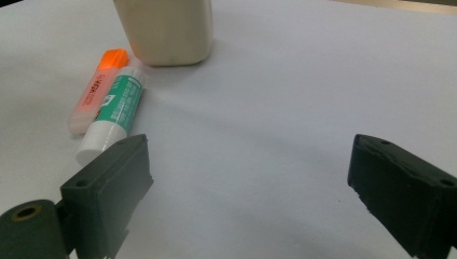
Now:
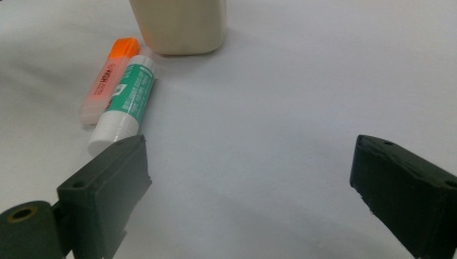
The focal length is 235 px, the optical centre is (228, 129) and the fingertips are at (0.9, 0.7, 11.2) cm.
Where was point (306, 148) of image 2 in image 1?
[296, 153]
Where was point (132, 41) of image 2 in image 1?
[121, 52]
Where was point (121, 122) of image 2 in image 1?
[109, 131]
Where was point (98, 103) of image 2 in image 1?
[87, 113]
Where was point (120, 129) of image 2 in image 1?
[109, 139]
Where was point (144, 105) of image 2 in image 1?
[133, 114]
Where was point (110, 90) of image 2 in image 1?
[99, 100]
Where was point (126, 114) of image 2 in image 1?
[114, 124]
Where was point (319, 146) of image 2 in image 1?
[310, 150]
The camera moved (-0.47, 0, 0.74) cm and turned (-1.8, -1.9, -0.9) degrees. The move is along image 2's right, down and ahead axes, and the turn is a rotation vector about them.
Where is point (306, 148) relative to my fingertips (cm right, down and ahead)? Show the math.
Match in image 1: (296, 153)
Lens distortion: small
Without the rotation = (296, 153) rotated by (1.8, 1.9, 0.9) degrees = (304, 147)
Parallax in x = 304 − 306 = -2 px, too small to triangulate
Estimated depth ≈ 15.3 cm
Right of the camera = (x − centre x) × depth / focal length = (306 − 228) × 15.3 / 235 = 5.1 cm
Down from the camera = (y − centre y) × depth / focal length = (148 − 129) × 15.3 / 235 = 1.2 cm
Offset = (right, down, depth) − fingertips = (5.1, 1.2, 15.3) − (0.9, 0.7, 11.2) = (4.2, 0.5, 4.1) cm
Would closing now pinch that exact spot? no
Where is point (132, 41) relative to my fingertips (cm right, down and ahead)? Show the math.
Match in image 1: (121, 52)
Lens distortion: small
Without the rotation = (121, 52) rotated by (1.8, 1.9, 0.9) degrees = (130, 43)
Parallax in x = 130 − 132 = -2 px, too small to triangulate
Estimated depth ≈ 24.7 cm
Right of the camera = (x − centre x) × depth / focal length = (132 − 228) × 24.7 / 235 = -10.1 cm
Down from the camera = (y − centre y) × depth / focal length = (41 − 129) × 24.7 / 235 = -9.2 cm
Offset = (right, down, depth) − fingertips = (-10.1, -9.2, 24.7) − (0.9, 0.7, 11.2) = (-11.0, -9.9, 13.5) cm
Would closing now pinch that exact spot? no
